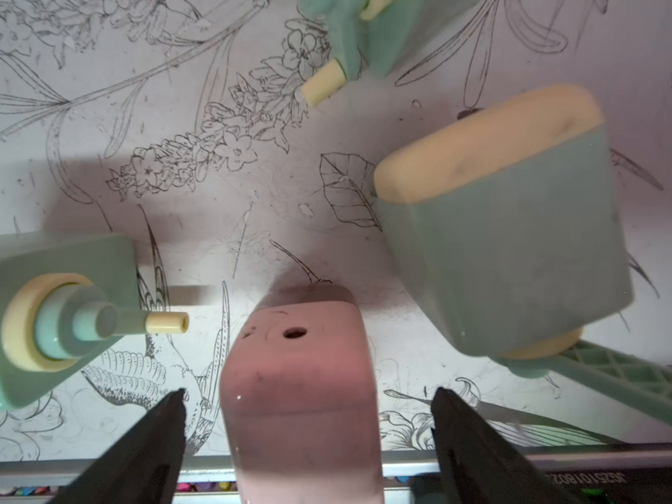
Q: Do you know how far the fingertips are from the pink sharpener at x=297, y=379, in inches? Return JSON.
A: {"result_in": 0.5}
